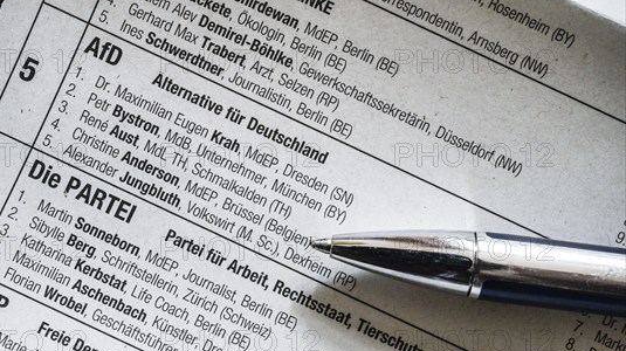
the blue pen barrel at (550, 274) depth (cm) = 19.0
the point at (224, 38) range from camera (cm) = 19.9
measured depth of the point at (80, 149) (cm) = 19.8
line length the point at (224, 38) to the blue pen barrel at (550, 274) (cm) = 6.3
